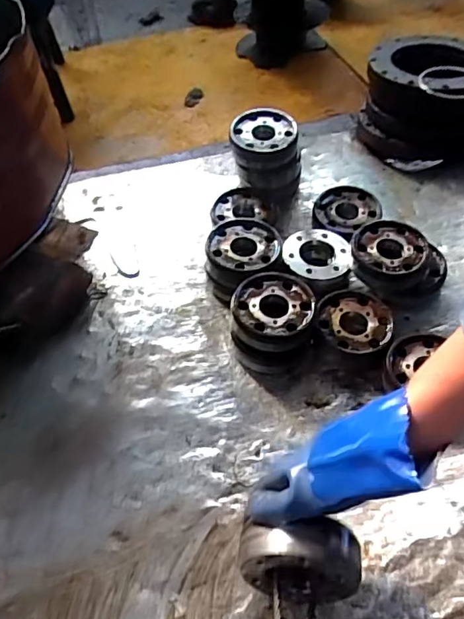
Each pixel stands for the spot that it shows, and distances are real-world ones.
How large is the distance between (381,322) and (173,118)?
0.613 metres

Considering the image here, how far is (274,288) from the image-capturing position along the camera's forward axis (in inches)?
29.35

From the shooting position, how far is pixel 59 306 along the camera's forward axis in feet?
2.535

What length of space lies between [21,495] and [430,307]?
63.8 centimetres

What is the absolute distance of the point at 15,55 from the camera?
1.986 feet

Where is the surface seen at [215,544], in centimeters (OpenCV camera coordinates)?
(-2.0, 27.4, 60.7)

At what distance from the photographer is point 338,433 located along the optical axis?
0.483m

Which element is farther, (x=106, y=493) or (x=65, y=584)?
(x=106, y=493)

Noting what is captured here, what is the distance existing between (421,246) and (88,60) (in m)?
0.858

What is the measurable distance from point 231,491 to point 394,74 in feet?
2.252

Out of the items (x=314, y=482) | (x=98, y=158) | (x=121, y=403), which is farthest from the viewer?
(x=98, y=158)

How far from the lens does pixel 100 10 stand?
3.848 feet

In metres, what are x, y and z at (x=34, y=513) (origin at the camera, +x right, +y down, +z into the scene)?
(-0.238, 0.246, 0.630)

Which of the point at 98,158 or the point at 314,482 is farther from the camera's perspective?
the point at 98,158

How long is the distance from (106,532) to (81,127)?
807 millimetres

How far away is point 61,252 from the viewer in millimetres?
662

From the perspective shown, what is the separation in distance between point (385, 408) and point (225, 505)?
0.901 feet

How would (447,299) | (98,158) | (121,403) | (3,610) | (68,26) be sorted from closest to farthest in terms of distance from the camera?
1. (3,610)
2. (121,403)
3. (447,299)
4. (98,158)
5. (68,26)

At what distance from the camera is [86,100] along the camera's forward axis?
111.7 centimetres

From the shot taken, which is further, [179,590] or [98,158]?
[98,158]

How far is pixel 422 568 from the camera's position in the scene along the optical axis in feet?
1.926

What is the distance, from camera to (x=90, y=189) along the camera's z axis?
37.35 inches

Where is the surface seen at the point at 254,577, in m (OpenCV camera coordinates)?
(0.023, 0.280, 0.546)
